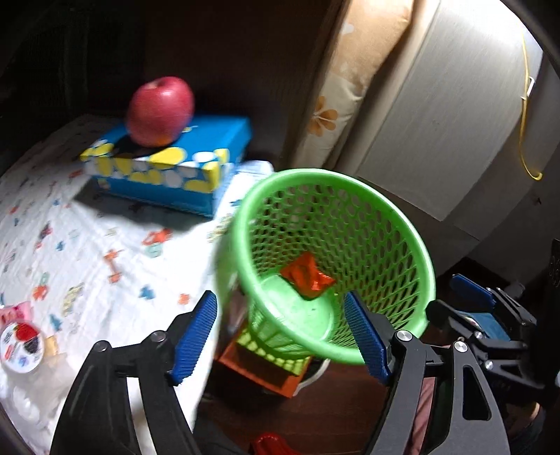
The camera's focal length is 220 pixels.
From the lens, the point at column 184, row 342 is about 7 cm away.
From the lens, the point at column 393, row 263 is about 31 cm away.
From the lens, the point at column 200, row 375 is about 16 cm away.
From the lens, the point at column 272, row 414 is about 56 cm away.
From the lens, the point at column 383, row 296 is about 31 cm away.
